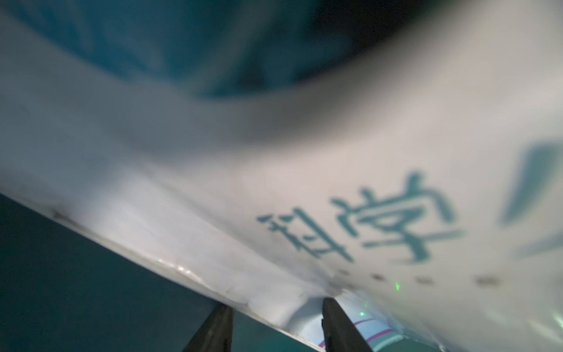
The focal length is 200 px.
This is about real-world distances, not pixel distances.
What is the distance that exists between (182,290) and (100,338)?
0.124 ft

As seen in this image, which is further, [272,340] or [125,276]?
[272,340]

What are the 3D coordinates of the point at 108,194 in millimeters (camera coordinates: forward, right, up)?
(68, -59, -4)

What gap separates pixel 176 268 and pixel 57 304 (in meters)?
0.041

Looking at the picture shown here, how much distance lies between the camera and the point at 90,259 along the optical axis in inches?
2.79

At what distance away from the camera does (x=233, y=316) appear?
0.315 ft

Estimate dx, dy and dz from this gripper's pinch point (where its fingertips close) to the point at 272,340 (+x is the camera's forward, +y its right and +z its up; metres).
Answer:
(0.013, -0.004, -0.031)

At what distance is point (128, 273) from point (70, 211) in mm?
29

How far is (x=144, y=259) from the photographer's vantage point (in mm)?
79

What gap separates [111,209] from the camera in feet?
0.232

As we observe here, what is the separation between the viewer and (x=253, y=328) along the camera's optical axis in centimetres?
10.2

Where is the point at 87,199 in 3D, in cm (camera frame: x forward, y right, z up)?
(6.8, -6.7, -0.6)

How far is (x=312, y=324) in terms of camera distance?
0.110m

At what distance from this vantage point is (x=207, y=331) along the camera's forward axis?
7.0 centimetres

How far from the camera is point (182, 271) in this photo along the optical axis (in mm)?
83

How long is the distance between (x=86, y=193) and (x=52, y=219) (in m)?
0.012

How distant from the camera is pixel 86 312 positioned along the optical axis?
0.251 feet

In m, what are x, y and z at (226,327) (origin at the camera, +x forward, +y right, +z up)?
(0.081, -0.022, -0.056)

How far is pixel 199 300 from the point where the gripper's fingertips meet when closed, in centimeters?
3.6
